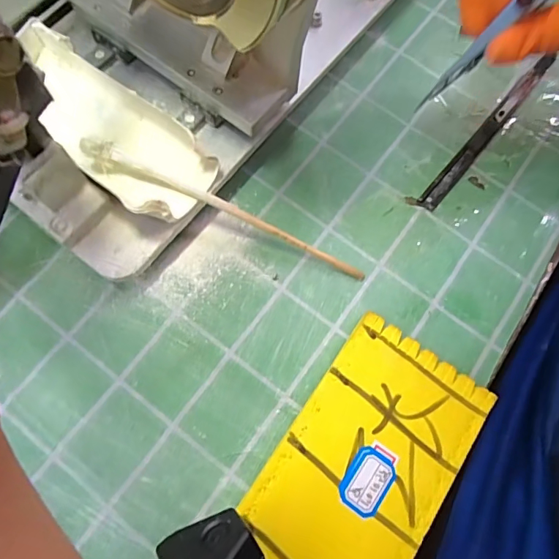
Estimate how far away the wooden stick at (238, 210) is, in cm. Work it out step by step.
Opposite edges: (111, 152), (365, 276)
Actual span ≈ 15.9 cm
Span in the image = √((365 - 111)² + (276 - 152)²) = 283 px
Focal length ≈ 420 px
Depth = focal length × actual span / span in the image = 420 × 15.9 / 283 = 23.6 cm
